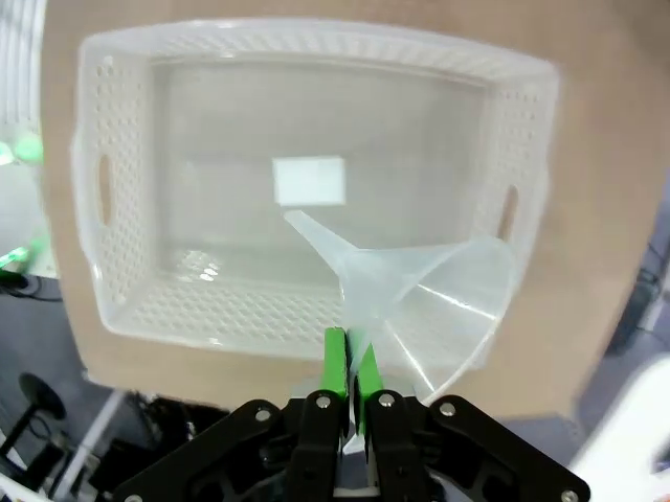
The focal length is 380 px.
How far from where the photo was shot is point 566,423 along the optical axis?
1.655m

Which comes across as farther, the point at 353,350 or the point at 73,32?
the point at 73,32

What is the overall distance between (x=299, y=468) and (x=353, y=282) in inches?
3.66

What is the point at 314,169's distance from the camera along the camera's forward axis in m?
0.278

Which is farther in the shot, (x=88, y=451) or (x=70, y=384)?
(x=70, y=384)

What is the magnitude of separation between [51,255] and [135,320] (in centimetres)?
31.2

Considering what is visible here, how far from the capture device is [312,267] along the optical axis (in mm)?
311

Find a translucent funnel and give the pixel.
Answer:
[429,298]

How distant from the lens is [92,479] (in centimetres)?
140.9

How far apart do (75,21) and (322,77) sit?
22.7 centimetres

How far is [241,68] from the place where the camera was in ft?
0.811

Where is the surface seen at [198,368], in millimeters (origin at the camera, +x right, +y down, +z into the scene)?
(-143, 115, 360)

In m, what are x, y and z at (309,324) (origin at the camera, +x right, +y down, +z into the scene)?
(-0.022, 0.052, 0.284)

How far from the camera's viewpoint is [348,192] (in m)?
0.286

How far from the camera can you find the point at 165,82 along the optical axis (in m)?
0.249

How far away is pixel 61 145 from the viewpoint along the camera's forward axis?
0.266m

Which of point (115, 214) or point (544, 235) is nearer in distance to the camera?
point (115, 214)

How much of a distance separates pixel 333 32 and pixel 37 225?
0.486m
